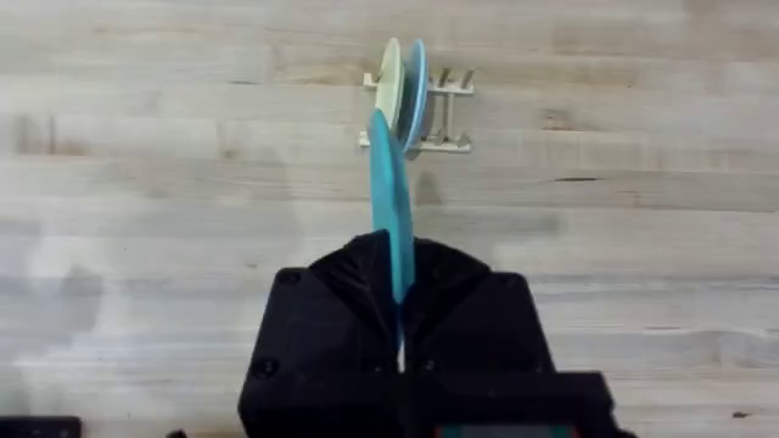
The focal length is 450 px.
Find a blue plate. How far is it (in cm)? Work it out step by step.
Position in the image: (415, 86)
Edges: (407, 150), (421, 42)
Size in pixels = sqrt((421 - 407)^2 + (150 - 42)^2) = 109 px
Real size: about 10.2 cm
Depth = focal length * real size / size in pixels = 450 * 10.2 / 109 = 42.1 cm
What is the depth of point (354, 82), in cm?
52.1
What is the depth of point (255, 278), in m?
0.503
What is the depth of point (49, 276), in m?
0.496
